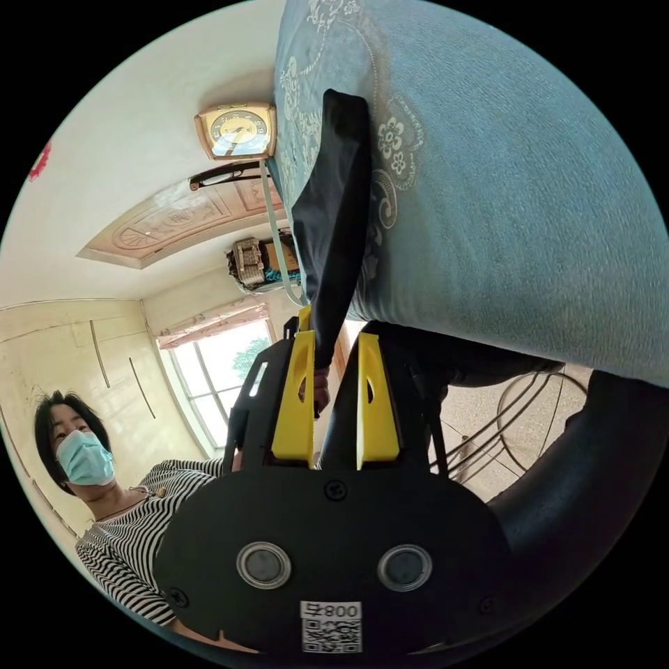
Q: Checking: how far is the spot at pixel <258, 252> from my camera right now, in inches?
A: Approximately 59.9 in.
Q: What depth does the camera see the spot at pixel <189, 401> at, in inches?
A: Depth: 96.5 in.
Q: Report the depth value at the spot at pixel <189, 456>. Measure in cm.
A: I'd estimate 214.5 cm.
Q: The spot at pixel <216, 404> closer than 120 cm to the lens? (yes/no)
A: no
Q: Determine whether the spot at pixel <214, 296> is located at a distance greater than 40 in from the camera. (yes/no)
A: yes
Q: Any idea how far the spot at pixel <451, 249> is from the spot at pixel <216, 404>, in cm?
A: approx 325.2 cm
